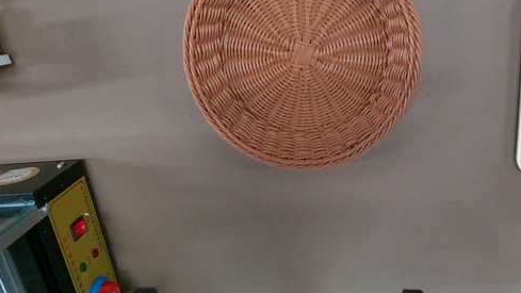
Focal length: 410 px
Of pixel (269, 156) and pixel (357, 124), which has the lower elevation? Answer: pixel (357, 124)
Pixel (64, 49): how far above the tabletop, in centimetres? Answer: around 0.0 cm
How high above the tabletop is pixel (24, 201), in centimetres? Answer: around 11.9 cm
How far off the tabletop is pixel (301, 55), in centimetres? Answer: around 1.5 cm
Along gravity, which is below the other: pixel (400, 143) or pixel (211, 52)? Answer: pixel (400, 143)
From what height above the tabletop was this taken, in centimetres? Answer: around 57.1 cm
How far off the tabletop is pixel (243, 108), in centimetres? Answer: around 1.8 cm
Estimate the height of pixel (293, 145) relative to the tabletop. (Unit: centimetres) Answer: around 3.1 cm
